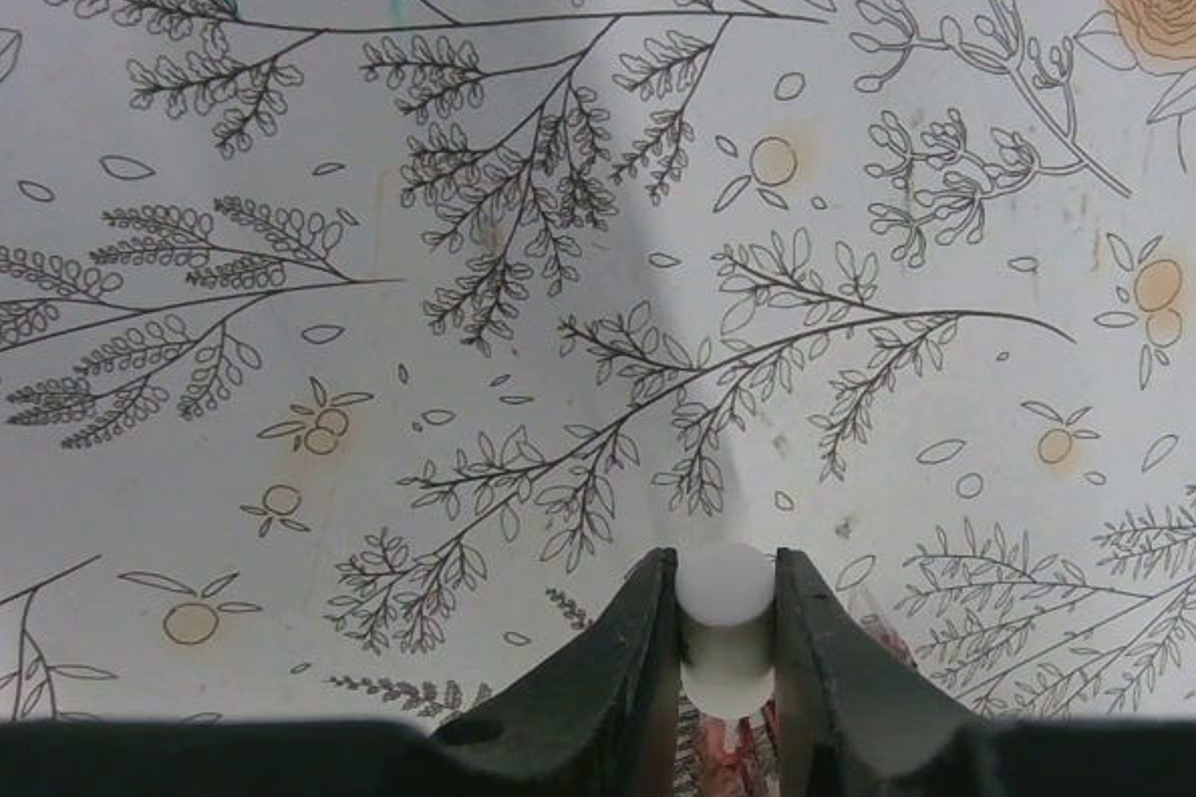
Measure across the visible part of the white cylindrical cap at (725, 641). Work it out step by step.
True size ~ 2.8 cm
Endpoints: (725, 544), (725, 719)
Apparent size = 719 - 544 = 175 px
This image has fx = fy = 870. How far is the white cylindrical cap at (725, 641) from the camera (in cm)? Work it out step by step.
Distance from the camera = focal length * true size / apparent size = 870 * 2.8 / 175 = 13.9 cm
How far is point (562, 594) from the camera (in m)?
0.171
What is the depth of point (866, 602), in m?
0.191
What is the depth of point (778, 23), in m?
0.157
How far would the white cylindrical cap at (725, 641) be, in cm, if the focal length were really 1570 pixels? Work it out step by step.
Distance from the camera = focal length * true size / apparent size = 1570 * 2.8 / 175 = 25.1 cm
